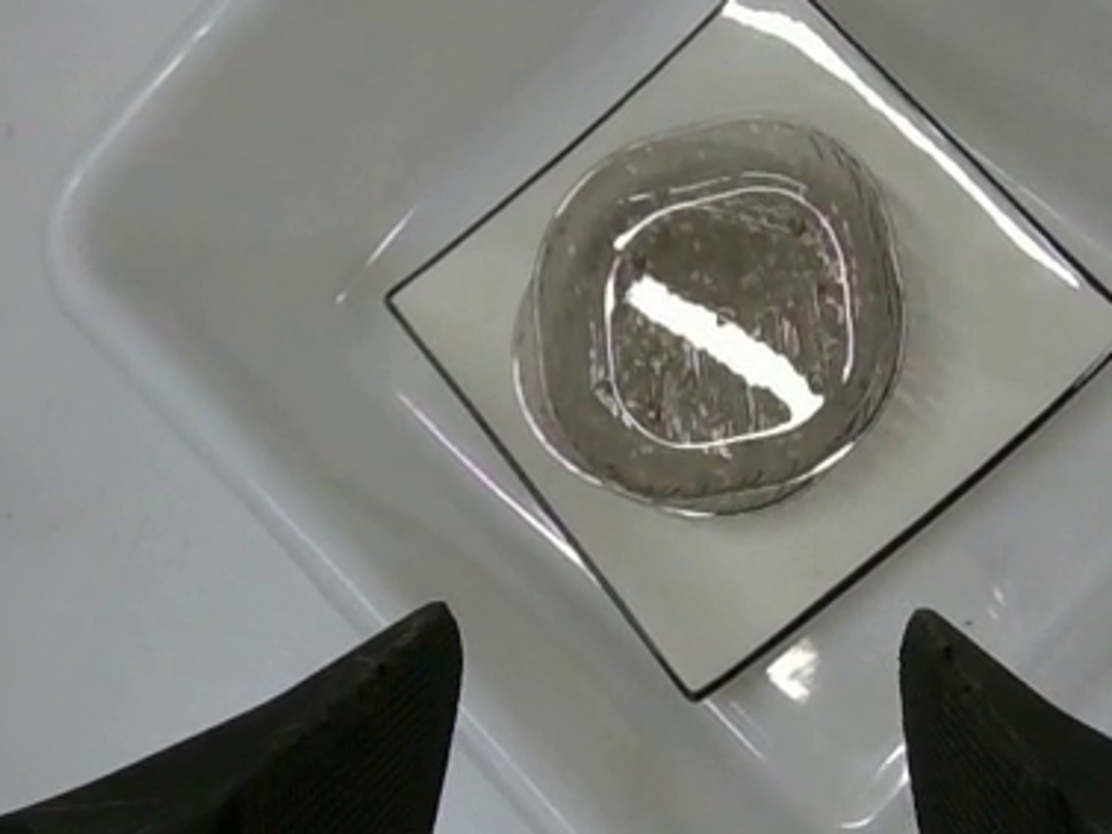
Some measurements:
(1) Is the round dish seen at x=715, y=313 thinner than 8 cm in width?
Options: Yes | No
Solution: No
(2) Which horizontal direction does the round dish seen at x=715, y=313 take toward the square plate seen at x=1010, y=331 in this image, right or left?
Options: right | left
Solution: right
